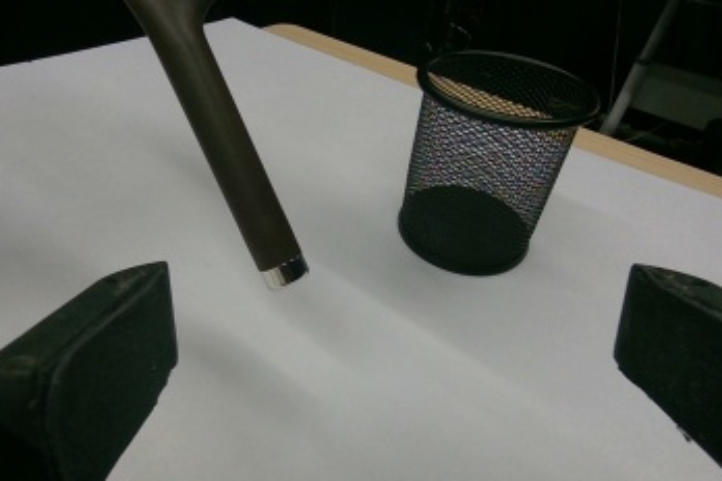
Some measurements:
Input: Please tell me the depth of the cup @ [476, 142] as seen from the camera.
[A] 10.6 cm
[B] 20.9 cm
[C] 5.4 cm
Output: B
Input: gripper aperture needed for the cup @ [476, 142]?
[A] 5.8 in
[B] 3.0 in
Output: B
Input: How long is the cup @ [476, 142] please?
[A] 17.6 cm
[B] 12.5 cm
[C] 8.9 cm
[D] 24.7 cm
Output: B
